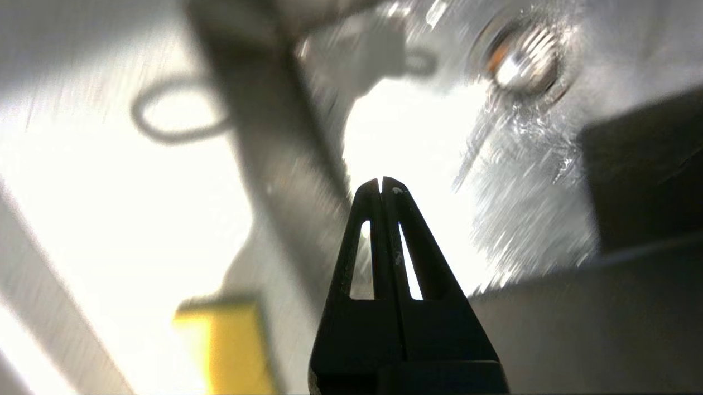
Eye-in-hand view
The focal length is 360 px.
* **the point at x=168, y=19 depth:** 22.8 cm
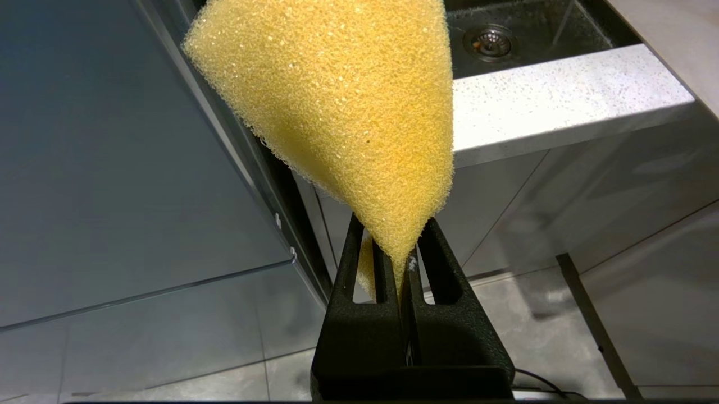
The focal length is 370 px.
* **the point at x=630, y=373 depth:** 95.4 cm
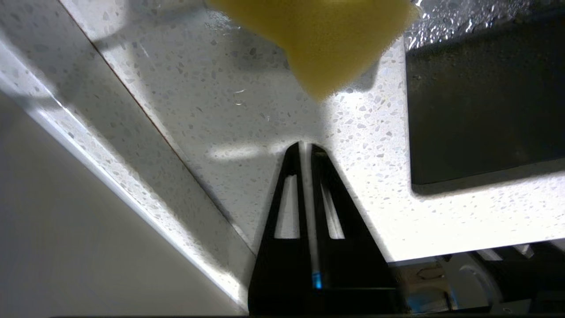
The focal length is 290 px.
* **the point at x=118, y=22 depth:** 14.1 cm
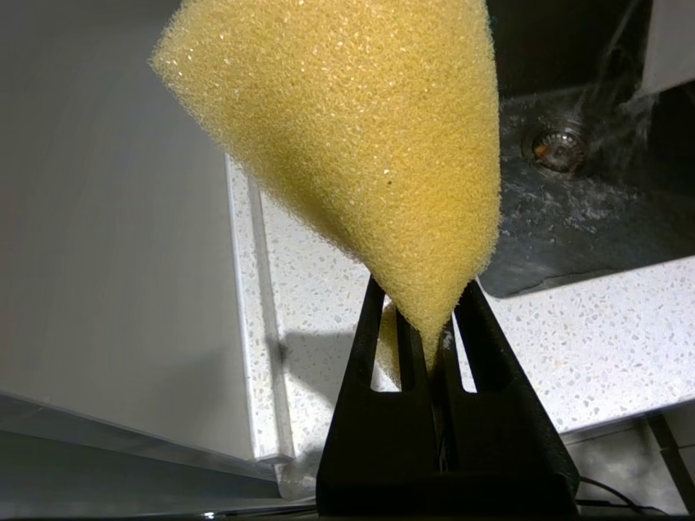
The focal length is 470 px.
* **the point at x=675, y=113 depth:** 66.8 cm
